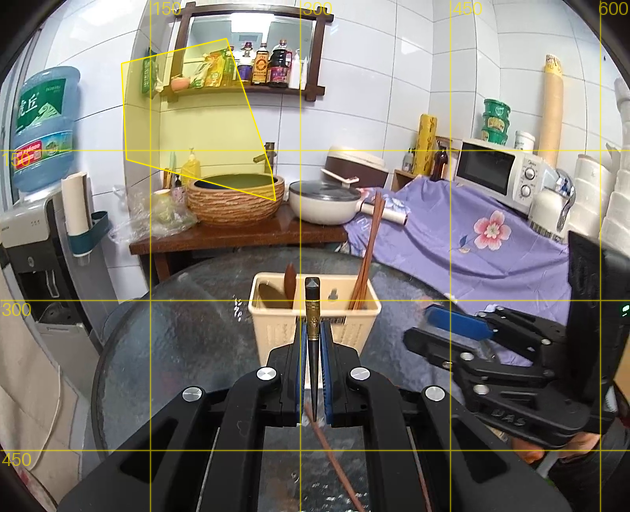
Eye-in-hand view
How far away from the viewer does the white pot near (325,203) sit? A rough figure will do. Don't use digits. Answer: Eighty-one centimetres
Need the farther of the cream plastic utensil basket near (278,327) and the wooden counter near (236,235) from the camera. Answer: The wooden counter
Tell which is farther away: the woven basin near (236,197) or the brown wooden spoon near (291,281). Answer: The woven basin
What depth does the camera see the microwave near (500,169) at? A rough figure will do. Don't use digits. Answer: Seventy-three centimetres
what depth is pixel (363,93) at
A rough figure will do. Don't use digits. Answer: One hundred three centimetres
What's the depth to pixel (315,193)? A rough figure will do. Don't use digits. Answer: Eighty-three centimetres
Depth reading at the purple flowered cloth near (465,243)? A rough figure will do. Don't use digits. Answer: Eighty-one centimetres
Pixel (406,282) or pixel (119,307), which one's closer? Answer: Pixel (406,282)
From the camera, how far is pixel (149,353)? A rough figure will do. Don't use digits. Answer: Thirty-three centimetres
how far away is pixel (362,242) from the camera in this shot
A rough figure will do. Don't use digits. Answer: Eighty-eight centimetres
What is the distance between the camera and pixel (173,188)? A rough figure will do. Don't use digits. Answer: Ninety centimetres
